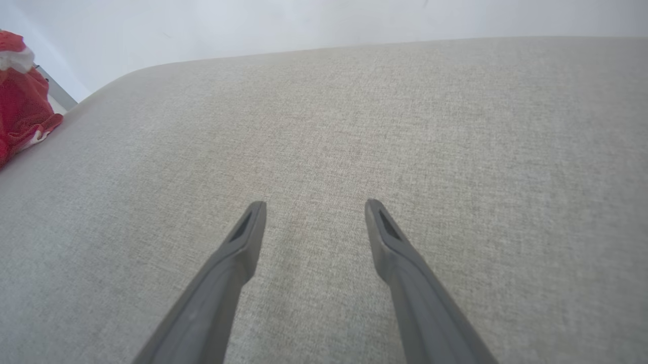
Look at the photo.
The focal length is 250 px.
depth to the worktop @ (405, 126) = 0.16 m
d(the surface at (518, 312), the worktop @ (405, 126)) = 0.12 m
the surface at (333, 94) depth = 0.21 m
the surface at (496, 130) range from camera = 0.14 m
